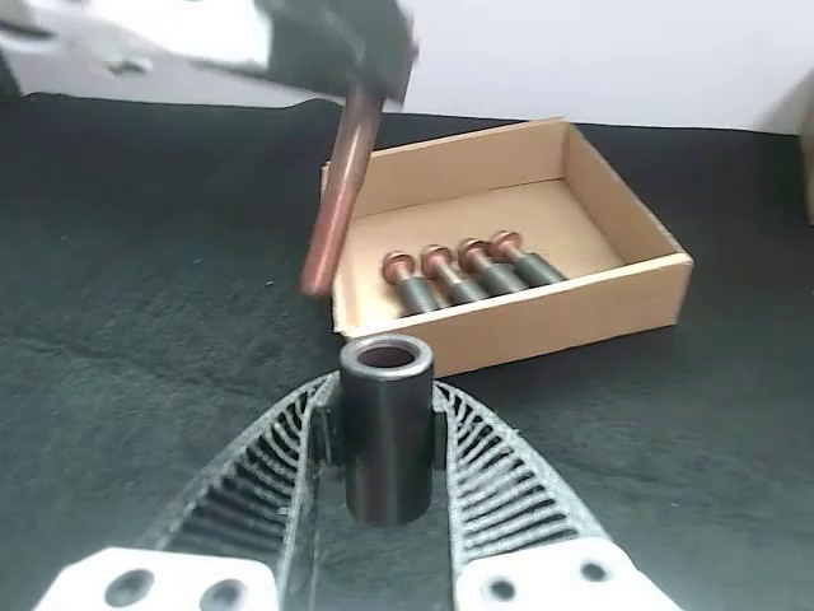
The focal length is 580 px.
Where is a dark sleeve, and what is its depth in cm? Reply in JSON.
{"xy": [384, 439], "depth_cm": 12.1}
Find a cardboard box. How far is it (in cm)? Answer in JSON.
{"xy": [509, 325], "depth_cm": 26.0}
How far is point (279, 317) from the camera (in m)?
0.330
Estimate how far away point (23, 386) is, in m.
0.322
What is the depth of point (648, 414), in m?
0.246
